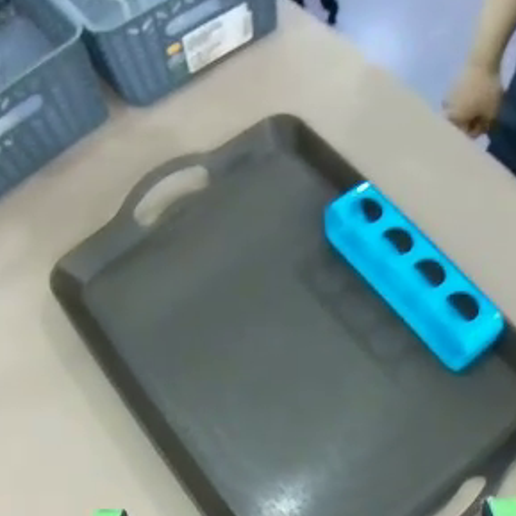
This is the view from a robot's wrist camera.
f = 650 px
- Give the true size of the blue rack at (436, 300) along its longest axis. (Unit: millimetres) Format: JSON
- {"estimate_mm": 173}
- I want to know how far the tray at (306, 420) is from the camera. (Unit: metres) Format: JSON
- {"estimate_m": 0.519}
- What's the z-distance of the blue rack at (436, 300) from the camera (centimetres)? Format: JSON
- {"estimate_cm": 48.7}
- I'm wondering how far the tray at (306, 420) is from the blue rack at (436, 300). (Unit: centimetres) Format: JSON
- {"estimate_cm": 14.1}
